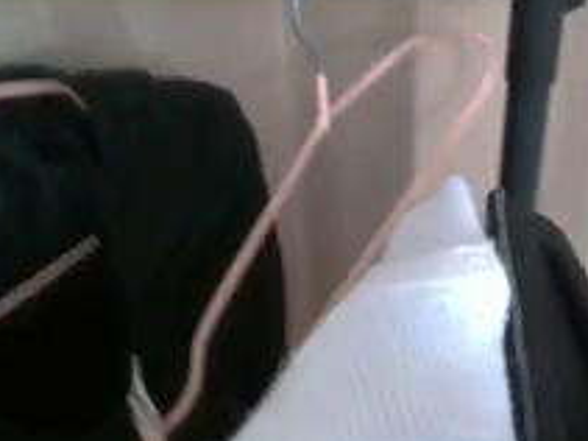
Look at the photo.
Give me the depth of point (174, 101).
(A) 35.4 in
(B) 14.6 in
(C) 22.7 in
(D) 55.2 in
(C) 22.7 in
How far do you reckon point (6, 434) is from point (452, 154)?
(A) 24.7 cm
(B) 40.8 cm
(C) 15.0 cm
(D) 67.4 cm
(B) 40.8 cm
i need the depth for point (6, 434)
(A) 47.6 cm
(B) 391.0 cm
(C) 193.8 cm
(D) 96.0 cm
(A) 47.6 cm
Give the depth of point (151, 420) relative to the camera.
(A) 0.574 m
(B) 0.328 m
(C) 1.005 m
(A) 0.574 m
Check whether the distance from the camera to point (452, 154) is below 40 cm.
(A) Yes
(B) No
(B) No
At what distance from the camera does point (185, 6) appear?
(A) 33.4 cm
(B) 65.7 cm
(B) 65.7 cm
